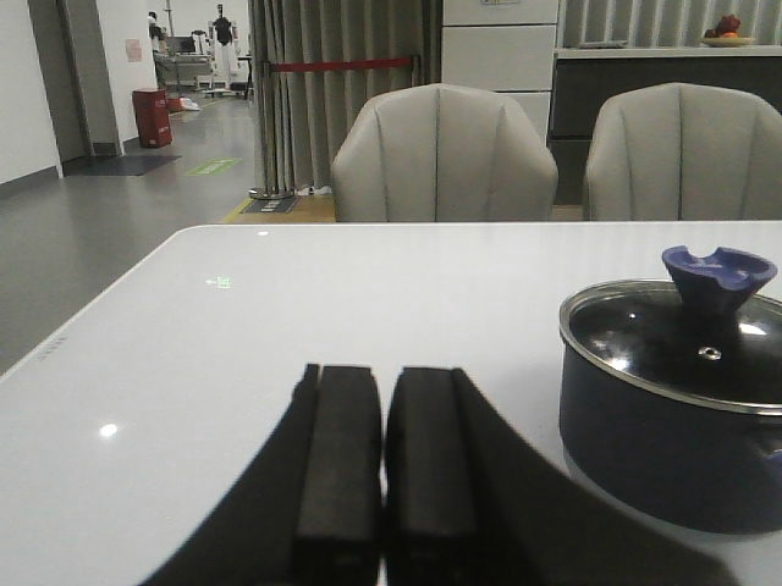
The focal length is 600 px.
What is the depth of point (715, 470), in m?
0.315
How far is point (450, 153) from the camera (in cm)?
132.6
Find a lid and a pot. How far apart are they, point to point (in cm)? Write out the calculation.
Lid: pixel (731, 344), depth ~ 33.7 cm
Pot: pixel (672, 402), depth ~ 31.2 cm
Gap in the image plane ~ 5.1 cm
Depth gap = 33.7 - 31.2 = 2.5 cm
Distance = sqrt(gap in the image plane**2 + depth gap**2) = sqrt(5.1**2 + 2.5**2) = 5.7 cm
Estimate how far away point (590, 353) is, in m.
0.352
